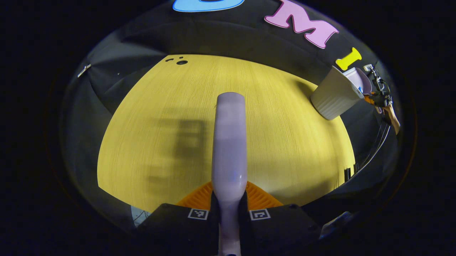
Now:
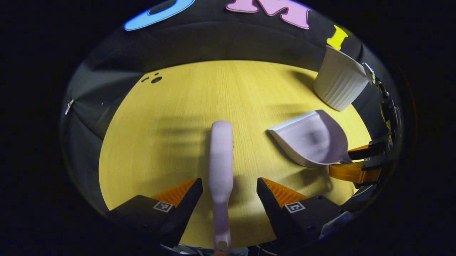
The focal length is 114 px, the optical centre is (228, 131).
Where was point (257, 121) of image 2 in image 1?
[269, 114]
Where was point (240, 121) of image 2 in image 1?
[257, 111]
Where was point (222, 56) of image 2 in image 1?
[242, 55]
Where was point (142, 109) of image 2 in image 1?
[164, 85]
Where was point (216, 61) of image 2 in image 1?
[236, 58]
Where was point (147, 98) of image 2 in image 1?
[169, 76]
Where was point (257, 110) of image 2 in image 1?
[269, 106]
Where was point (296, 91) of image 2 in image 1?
[297, 98]
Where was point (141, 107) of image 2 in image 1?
[162, 83]
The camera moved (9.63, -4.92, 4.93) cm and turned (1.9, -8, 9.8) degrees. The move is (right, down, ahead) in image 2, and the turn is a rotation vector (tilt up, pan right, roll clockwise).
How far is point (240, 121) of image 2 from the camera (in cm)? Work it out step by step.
Match in image 1: (257, 111)
Lens distortion: small
With the camera's turn undone = (257, 111) rotated by (-1.9, 8, -9.8) degrees = (271, 108)
Shift in x = 271 - 240 = 31 px
Pixels from centre = 271 - 228 = 43 px
Depth = (focal length × move right - pixels from centre × move ahead) / shift = (114 × 9.63 - 43 × 4.93) / 31 = (1097.82 - 211.99) / 31 = 885.83 / 31 = 28.6 cm
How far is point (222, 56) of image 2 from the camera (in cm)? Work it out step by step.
Match in image 1: (242, 55)
Lens distortion: too large to triangulate
Depth ≈ 43.4 cm
